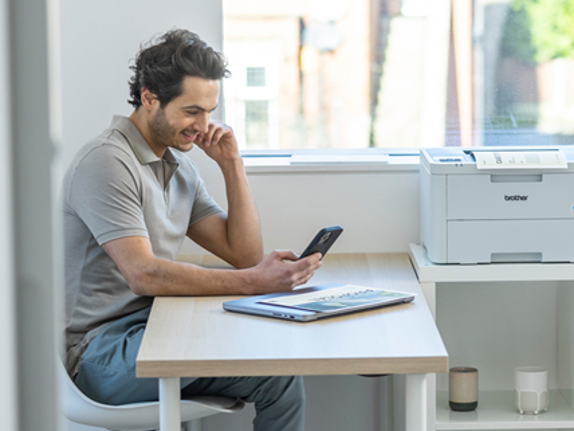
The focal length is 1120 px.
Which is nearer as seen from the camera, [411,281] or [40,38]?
[40,38]

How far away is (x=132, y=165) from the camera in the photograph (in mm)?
2641

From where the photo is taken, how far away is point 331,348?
207 centimetres

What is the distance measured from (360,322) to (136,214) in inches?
24.7

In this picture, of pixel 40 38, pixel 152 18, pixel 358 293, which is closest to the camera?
pixel 40 38

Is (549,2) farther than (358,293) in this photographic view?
Yes

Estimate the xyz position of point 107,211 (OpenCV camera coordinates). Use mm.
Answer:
(-417, -9, 2574)

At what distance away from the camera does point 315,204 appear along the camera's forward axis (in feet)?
10.3

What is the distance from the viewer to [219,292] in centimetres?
258

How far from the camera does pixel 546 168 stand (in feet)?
9.01

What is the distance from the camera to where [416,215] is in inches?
124

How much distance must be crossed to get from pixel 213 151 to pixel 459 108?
31.8 inches

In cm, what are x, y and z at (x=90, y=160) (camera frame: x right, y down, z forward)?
(-47, -13, 262)

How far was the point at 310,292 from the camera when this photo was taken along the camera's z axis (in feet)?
8.26

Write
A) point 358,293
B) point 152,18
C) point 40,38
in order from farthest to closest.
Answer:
point 152,18 > point 358,293 > point 40,38

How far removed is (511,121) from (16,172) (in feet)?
8.46

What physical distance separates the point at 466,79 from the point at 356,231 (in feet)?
1.79

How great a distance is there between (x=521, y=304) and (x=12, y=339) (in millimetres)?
2513

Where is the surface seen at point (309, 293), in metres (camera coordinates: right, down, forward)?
(0.05, 0.17, 2.50)

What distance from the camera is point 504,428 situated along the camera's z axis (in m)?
3.09

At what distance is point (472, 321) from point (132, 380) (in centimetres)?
113

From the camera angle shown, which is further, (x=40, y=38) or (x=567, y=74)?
(x=567, y=74)

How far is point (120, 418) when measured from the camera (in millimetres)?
2517
